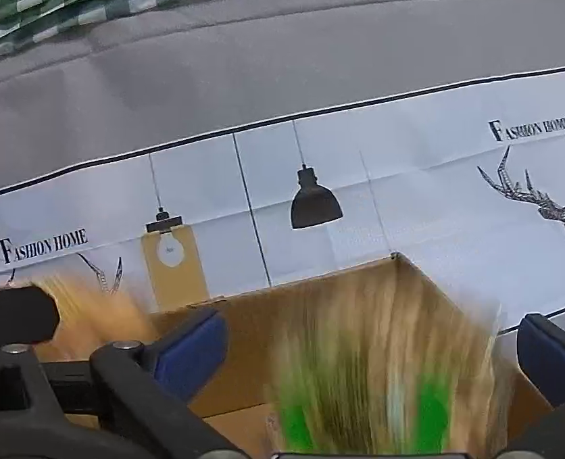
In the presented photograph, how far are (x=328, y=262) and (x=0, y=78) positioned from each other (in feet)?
1.48

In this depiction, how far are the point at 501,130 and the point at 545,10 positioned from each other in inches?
8.43

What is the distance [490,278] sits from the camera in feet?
1.71

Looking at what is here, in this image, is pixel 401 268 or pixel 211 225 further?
pixel 211 225

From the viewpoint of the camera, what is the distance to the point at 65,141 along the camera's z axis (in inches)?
21.31

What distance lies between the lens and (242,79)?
558 millimetres

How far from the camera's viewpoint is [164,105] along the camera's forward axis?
55.0 cm

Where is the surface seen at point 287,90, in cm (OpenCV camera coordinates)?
(0.3, -15.7, 56.3)

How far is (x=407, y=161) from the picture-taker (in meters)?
0.57

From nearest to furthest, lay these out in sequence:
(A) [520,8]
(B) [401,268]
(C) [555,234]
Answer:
(B) [401,268] → (C) [555,234] → (A) [520,8]

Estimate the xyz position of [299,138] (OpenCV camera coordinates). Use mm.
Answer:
(18, -102, 564)

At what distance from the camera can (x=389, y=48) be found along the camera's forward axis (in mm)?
575

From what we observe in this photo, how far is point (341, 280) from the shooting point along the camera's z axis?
14.12 inches

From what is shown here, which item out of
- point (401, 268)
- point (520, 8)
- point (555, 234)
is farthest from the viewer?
point (520, 8)

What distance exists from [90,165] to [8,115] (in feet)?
0.41

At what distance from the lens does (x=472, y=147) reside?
57.0 centimetres

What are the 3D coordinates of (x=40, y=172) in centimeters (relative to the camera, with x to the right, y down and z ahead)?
(-28.5, -6.1, 54.1)

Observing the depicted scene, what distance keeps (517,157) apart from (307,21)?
30.5 cm

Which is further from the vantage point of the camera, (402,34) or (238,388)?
(402,34)

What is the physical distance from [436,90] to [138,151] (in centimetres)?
36.0

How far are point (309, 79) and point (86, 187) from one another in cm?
28.5

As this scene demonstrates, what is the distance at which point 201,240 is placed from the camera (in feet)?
1.82

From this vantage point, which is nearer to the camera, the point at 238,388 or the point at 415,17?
the point at 238,388
